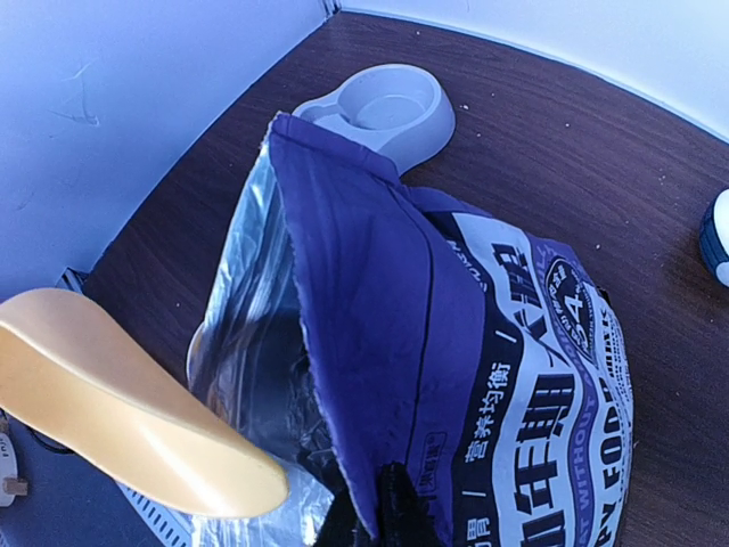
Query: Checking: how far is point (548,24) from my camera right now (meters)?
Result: 0.468 meters
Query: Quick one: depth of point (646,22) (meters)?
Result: 0.357 meters
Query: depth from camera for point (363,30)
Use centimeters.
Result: 60.9 centimeters
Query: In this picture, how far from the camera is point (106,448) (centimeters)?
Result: 10.2 centimeters
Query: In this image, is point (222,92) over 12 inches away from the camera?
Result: Yes
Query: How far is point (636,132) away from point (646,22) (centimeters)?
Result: 16.6 centimeters
